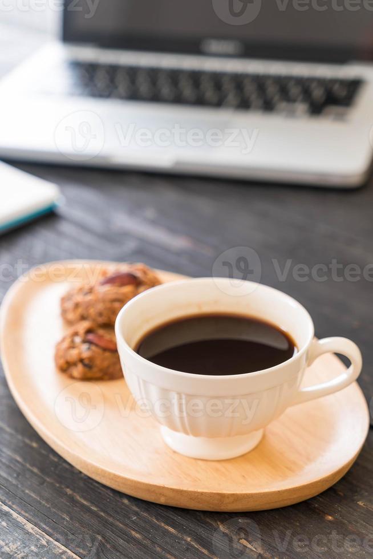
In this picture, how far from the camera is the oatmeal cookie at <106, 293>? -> Approx. 552 mm
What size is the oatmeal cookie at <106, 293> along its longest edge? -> Approx. 55 mm
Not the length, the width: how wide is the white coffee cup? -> Approx. 108 mm
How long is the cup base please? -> Approx. 43 mm
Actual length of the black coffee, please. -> Approx. 76 mm
